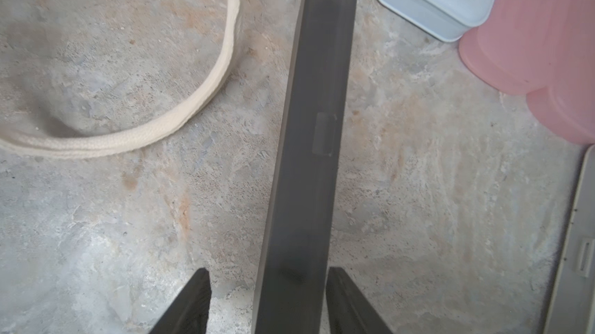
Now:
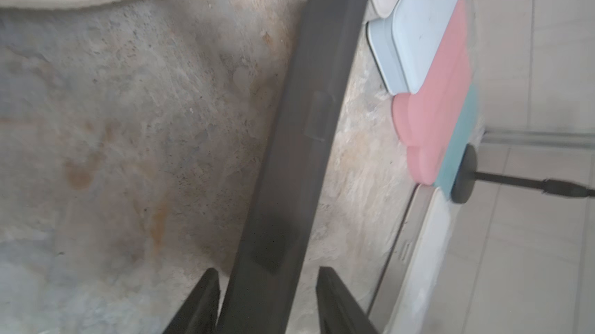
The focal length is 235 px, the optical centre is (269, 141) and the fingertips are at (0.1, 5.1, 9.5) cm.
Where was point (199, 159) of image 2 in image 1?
[208, 160]
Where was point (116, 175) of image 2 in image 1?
[151, 179]
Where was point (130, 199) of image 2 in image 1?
[162, 195]
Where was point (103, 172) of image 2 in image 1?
[143, 178]
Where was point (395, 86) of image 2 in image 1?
[447, 31]
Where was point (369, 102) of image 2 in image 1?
[411, 63]
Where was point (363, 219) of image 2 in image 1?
[457, 207]
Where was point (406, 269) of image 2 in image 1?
[594, 284]
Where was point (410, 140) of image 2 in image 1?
[520, 86]
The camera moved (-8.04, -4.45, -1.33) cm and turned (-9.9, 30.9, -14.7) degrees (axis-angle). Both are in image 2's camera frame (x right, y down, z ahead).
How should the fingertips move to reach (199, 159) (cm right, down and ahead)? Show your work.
Same point in image 1: (208, 160)
Lens distortion: small
Corrected for the turn = (208, 160) rotated by (9.9, -30.9, 14.7) degrees = (32, 75)
Parallax in x = 32 − 199 = -167 px
Pixels from centre = 32 − 269 = -237 px
Depth = (focal length × move right − pixels from centre × move ahead) ÷ parallax = (235 × (-8.04) − (-237) × (-1.33)) ÷ (-167) = (-1889.4 − 315.21) ÷ (-167) = -2204.61 ÷ (-167) = 13.2 cm
Right of the camera = (x − centre x) × depth ÷ focal length = (199 − 269) × 13.2 ÷ 235 = -3.9 cm
Down from the camera = (y − centre y) × depth ÷ focal length = (159 − 141) × 13.2 ÷ 235 = 1.0 cm
Offset = (right, down, depth) − fingertips = (-3.9, 1.0, 13.2) − (0.1, 5.1, 9.5) = (-4.0, -4.1, 3.7) cm
Between the fingers? no
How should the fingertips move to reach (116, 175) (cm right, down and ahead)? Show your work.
Same point in image 1: (151, 179)
Lens distortion: small
Corrected for the turn = (151, 179) rotated by (9.9, -30.9, 14.7) degrees = (-104, 73)
Parallax in x = -104 − 116 = -220 px
Pixels from centre = -104 − 269 = -373 px
Depth = (focal length × move right − pixels from centre × move ahead) ÷ parallax = (235 × (-8.04) − (-373) × (-1.33)) ÷ (-220) = (-1889.4 − 496.09) ÷ (-220) = -2385.49 ÷ (-220) = 10.8 cm
Right of the camera = (x − centre x) × depth ÷ focal length = (116 − 269) × 10.8 ÷ 235 = -7.0 cm
Down from the camera = (y − centre y) × depth ÷ focal length = (175 − 141) × 10.8 ÷ 235 = 1.6 cm
Offset = (right, down, depth) − fingertips = (-7.0, 1.6, 10.8) − (0.1, 5.1, 9.5) = (-7.1, -3.5, 1.3) cm
Between the fingers? no
